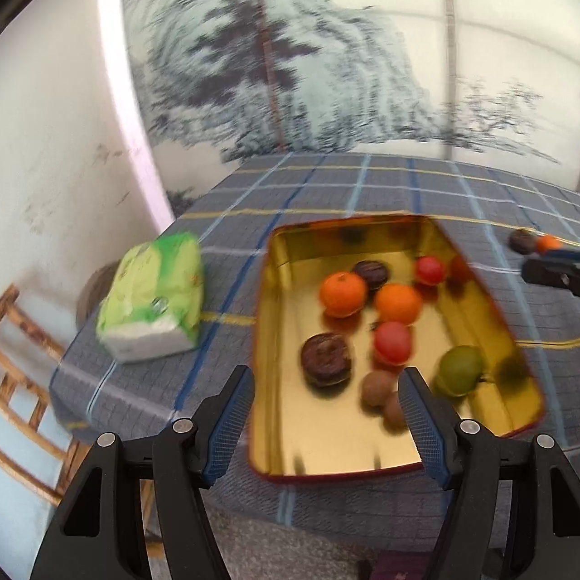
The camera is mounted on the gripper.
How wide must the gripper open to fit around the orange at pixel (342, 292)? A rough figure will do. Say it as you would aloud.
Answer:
Forty-one millimetres
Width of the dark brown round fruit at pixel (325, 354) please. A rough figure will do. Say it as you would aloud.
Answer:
Thirty-five millimetres
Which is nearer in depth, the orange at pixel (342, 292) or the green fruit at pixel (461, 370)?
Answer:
The green fruit
